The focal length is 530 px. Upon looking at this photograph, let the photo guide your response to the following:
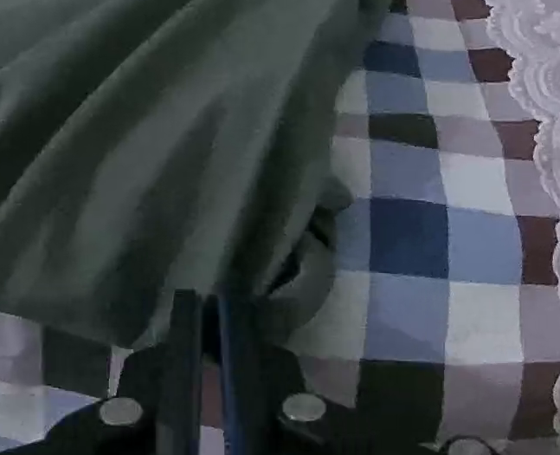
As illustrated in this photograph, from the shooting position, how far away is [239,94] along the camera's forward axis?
16.2 cm

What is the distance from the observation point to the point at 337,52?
0.606 feet

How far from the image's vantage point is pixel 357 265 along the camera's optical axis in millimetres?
150

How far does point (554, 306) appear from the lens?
149 millimetres

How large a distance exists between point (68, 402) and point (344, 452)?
108 mm

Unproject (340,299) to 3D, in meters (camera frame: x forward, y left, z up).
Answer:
(0.146, -0.017, -0.020)

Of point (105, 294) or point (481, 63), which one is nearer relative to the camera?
point (105, 294)

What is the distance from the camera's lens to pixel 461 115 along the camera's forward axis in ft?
0.60

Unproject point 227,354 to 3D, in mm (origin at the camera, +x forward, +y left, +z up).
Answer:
(96, 9, -23)

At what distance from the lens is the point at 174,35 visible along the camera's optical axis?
171 mm

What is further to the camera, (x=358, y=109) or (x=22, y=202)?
(x=358, y=109)

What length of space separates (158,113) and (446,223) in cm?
9.5

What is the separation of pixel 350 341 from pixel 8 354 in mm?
105

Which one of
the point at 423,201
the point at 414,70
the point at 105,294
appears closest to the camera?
the point at 105,294

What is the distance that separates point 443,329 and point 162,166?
0.302 ft

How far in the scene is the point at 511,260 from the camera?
0.15 metres

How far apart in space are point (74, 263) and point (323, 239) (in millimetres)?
70

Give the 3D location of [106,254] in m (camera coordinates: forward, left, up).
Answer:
(0.137, 0.046, -0.008)

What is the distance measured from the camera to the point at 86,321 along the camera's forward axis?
136 mm

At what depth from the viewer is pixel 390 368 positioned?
0.14m

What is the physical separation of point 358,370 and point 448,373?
0.03 m

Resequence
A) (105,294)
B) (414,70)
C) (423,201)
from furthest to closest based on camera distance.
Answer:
(414,70) → (423,201) → (105,294)
